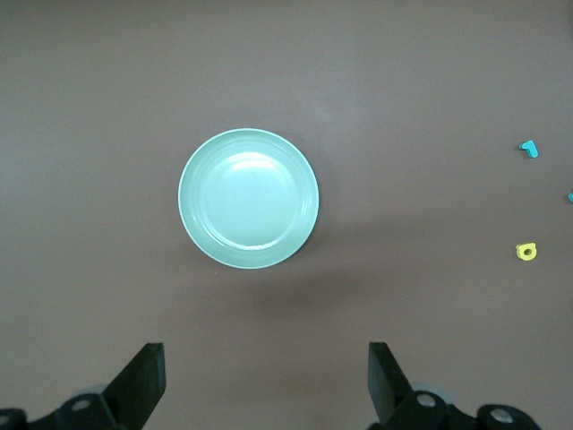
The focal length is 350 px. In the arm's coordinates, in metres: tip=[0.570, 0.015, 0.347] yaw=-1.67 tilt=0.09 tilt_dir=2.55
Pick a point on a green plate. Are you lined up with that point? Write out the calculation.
Green plate: at (249, 188)
Spot straight below the gripper: (292, 221)
Gap right in the picture: about -0.061 m
Gap up in the picture: about 0.049 m
Picture right, in the arm's axes = (cos(yaw), sin(yaw)) = (cos(-1.67), sin(-1.67)) = (-0.099, -0.995)
Picture up, in the arm's axes = (-sin(yaw), cos(yaw)) = (0.995, -0.099)
Move = gap right * picture right + gap up * picture up = -0.061 * (-0.099, -0.995) + 0.049 * (0.995, -0.099) = (0.055, 0.056) m
New position = tip + move = (0.570, 0.015) + (0.055, 0.056) = (0.625, 0.071) m
Distance to move = sqrt(0.055^2 + 0.056^2) = 0.078 m
Lined up (within 0.02 m)? 0.078 >= 0.02, so no
